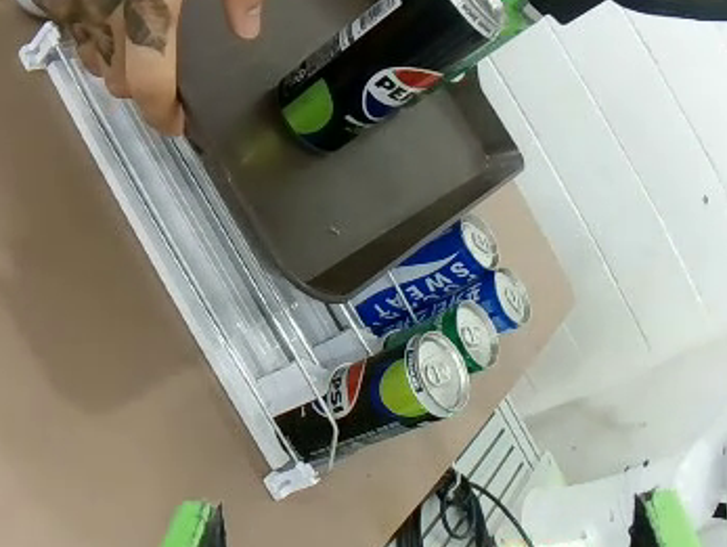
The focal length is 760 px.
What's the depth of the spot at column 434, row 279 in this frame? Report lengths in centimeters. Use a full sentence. The estimated depth of the spot at column 434, row 279 from the camera is 60.4 centimeters.
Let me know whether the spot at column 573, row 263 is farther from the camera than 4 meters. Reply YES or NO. NO
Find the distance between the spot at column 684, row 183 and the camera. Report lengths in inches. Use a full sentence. From where the picture was taken, the spot at column 684, row 183 is about 73.6 inches away.
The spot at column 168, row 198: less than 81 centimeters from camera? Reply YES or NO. YES
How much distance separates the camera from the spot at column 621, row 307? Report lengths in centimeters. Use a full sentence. The spot at column 621, row 307 lies at roughly 204.5 centimeters from the camera.
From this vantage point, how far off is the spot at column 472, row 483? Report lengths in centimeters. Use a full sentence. Along the camera's viewing axis, the spot at column 472, row 483 is 91.3 centimeters out.
